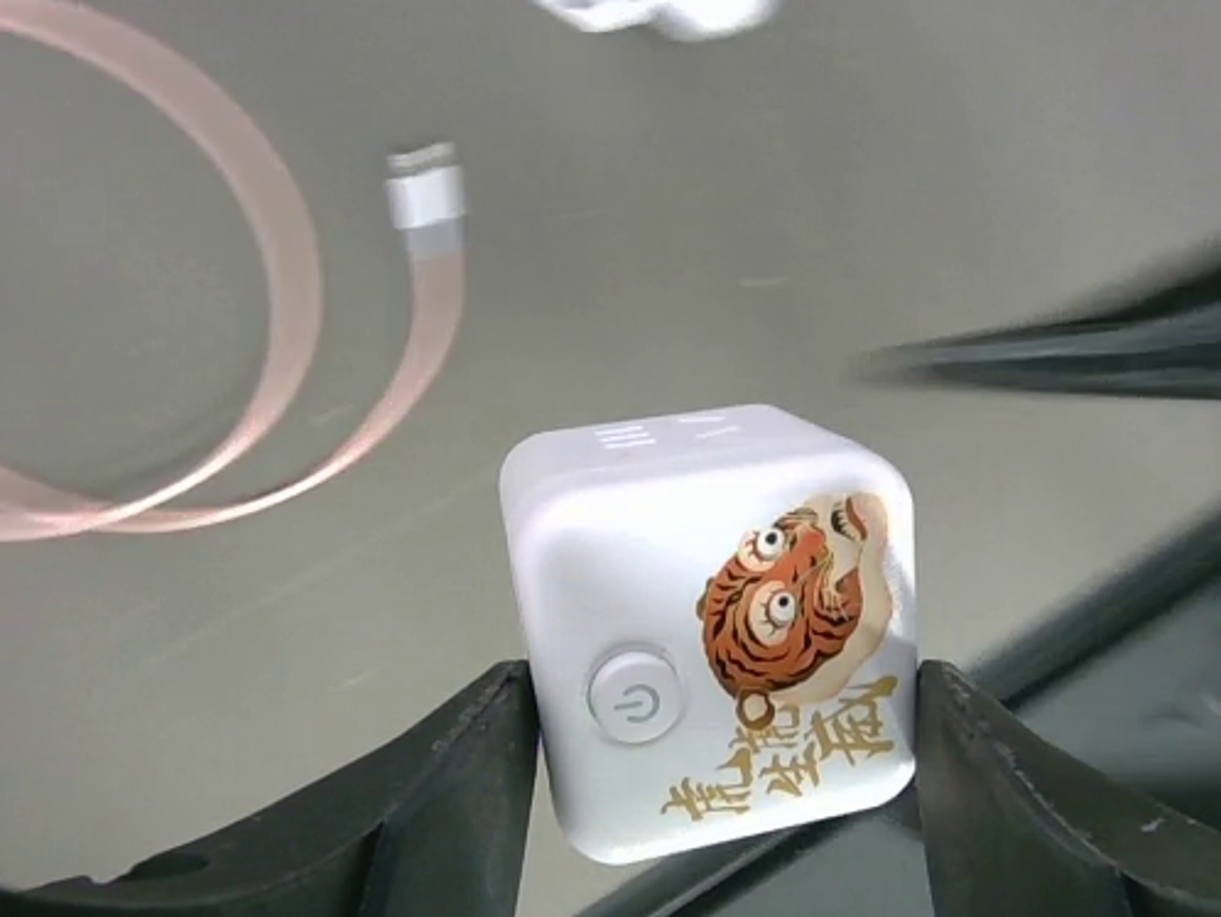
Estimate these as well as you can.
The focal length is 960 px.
### What would you say the width of the tiger sticker is?
0.027 meters.

### What's the camera depth reading for the tiger sticker?
0.132 meters.

